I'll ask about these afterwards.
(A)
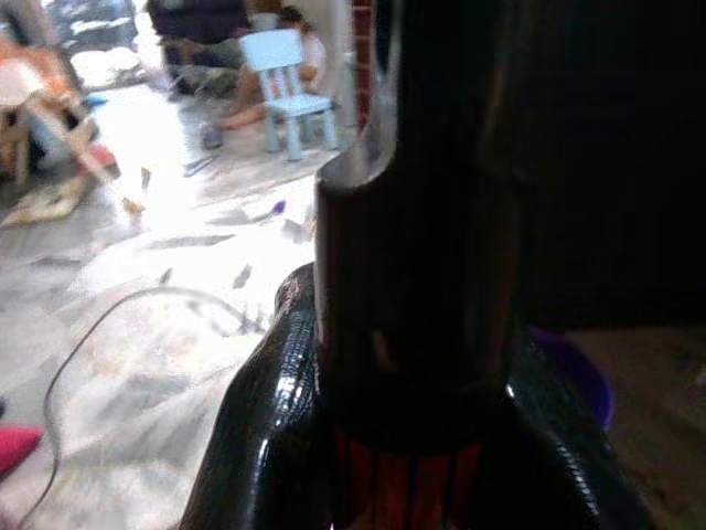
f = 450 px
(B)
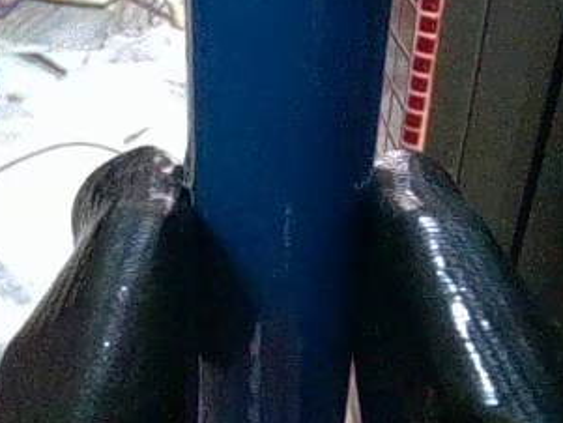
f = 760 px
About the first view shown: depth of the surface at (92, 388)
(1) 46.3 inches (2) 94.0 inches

1

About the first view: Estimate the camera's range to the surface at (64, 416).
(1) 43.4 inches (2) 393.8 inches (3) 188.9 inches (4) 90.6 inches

1

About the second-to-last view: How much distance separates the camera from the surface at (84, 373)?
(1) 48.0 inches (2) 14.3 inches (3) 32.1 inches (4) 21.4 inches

1

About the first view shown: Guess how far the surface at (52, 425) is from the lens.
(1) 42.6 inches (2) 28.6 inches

1

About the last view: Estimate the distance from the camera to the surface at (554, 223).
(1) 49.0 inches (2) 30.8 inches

2

